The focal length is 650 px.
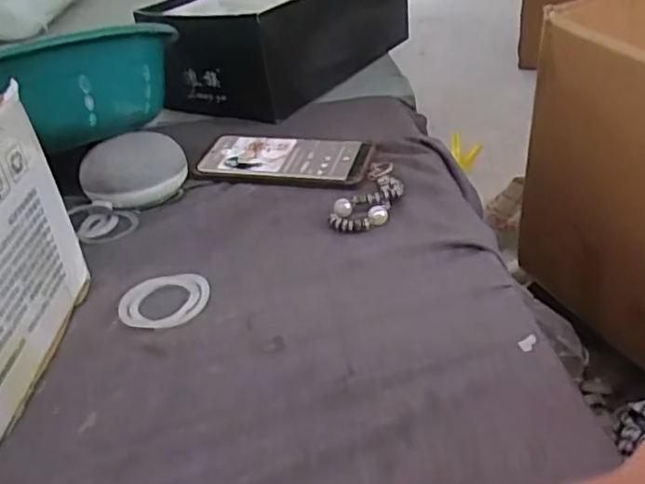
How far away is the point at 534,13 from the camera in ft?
6.387

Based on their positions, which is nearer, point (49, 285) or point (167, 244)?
point (49, 285)

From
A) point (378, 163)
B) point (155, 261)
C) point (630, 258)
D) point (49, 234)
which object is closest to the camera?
point (49, 234)

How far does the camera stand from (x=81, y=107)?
57.0cm

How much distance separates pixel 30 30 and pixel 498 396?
106.8cm

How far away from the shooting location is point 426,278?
1.557 feet

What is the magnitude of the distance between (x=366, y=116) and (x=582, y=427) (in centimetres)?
46.0

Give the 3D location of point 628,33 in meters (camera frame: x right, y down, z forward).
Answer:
(0.375, -0.255, 0.801)

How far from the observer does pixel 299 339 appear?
431mm

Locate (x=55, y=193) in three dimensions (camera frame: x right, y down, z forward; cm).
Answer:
(-18.8, -3.4, 46.0)

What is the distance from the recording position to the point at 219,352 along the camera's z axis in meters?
0.431

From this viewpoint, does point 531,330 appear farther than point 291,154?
No

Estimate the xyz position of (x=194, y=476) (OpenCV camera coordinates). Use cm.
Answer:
(-6.9, 12.5, 35.1)

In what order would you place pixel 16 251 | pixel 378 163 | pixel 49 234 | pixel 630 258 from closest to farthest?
pixel 16 251, pixel 49 234, pixel 378 163, pixel 630 258

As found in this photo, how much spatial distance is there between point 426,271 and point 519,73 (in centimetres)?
214.9

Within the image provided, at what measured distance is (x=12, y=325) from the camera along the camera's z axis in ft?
1.324

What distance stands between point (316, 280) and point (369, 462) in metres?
0.168

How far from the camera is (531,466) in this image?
32.7 cm

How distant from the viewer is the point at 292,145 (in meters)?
0.651

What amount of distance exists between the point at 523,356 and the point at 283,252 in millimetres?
202

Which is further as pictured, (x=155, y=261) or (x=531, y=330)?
(x=155, y=261)

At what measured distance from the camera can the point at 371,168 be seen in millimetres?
616

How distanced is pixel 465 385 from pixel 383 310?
84mm
